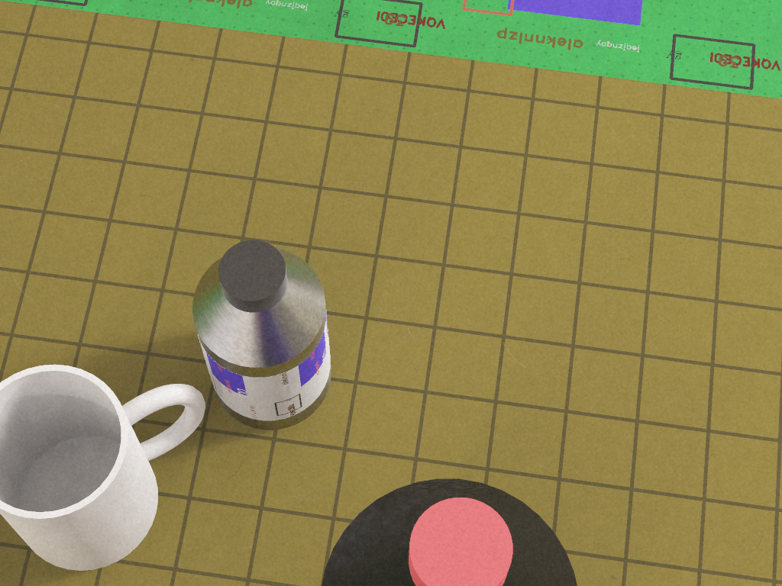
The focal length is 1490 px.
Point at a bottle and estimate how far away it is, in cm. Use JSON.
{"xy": [264, 335], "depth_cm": 68.0}
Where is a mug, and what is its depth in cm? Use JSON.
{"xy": [76, 456], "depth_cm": 76.2}
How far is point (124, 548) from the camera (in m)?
0.735
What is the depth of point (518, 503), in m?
0.512
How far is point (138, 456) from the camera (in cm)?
69.8
